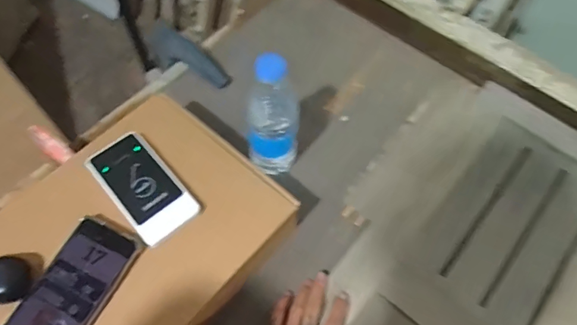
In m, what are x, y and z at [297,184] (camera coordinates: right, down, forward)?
(0.013, 0.032, 0.626)

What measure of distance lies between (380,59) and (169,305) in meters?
0.526

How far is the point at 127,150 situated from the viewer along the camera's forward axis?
1.764 ft

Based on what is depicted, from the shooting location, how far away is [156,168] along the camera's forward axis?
0.529 metres

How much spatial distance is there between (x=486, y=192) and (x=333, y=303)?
0.278m

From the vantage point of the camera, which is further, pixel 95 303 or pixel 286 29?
pixel 286 29

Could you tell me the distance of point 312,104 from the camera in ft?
2.294

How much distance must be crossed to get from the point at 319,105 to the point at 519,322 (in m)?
0.405

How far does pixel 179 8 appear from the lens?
1.745 meters

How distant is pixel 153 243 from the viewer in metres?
0.491

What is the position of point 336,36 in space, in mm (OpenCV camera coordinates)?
(88, -230, 796)

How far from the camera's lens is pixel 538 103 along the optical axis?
0.699 metres

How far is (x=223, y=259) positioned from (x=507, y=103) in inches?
19.94

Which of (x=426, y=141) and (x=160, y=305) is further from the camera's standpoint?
(x=426, y=141)

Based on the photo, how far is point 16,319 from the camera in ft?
1.453

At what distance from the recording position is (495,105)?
691 mm

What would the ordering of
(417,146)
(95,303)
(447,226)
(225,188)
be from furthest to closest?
(417,146), (447,226), (225,188), (95,303)

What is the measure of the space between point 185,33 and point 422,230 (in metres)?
1.460

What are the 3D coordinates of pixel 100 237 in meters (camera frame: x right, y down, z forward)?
(-0.206, 0.082, 0.480)

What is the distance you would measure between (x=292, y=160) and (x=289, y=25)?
301mm

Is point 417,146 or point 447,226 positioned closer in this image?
point 447,226

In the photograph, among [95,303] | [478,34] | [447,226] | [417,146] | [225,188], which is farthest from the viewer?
[478,34]

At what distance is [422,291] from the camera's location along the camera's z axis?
55.1 centimetres
